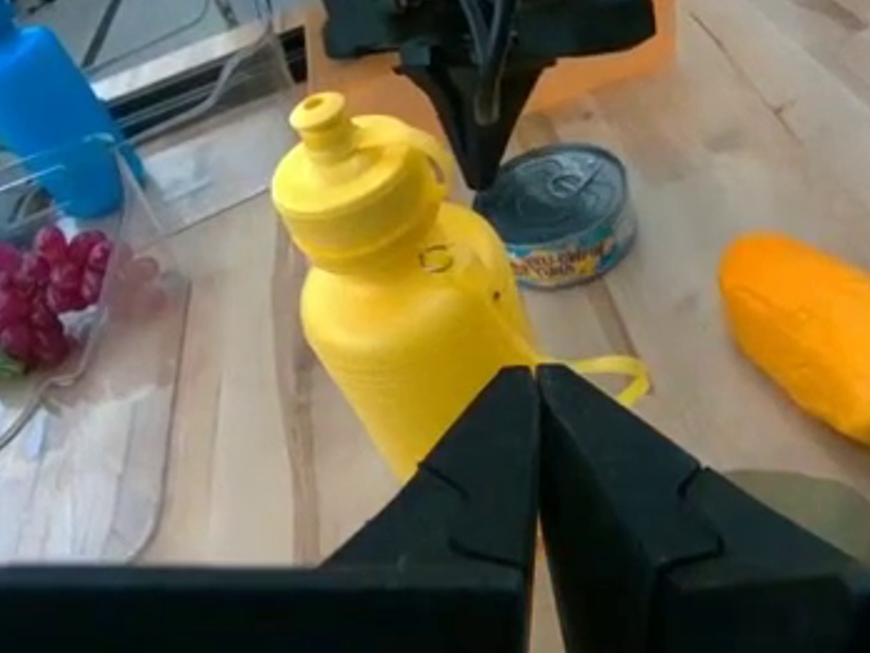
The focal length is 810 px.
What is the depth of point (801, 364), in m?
0.31
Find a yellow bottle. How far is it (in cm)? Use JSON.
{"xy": [413, 316], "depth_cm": 24.6}
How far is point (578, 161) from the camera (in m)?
0.45
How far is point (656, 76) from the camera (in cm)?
54.9
